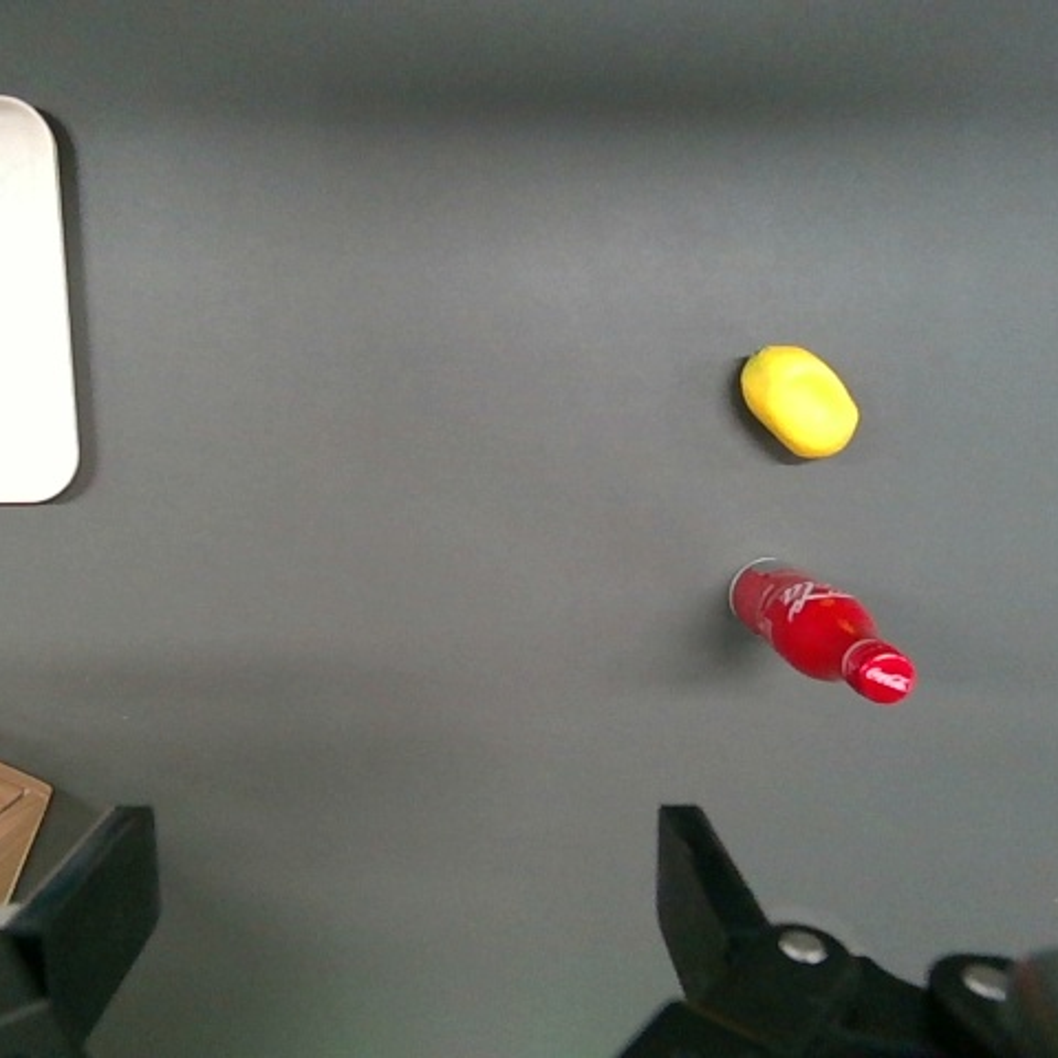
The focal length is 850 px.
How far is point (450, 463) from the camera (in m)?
0.583
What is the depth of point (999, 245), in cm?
55.4
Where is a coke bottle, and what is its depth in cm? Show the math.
Pixel: (821, 629)
Endpoints: (803, 671), (843, 592)
Apparent size = √((843 − 803)² + (671 − 592)²) = 89 px
Real size ≈ 5.1 cm
Depth = focal length × real size / apparent size = 850 × 5.1 / 89 = 48.7 cm
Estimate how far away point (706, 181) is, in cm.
55.4
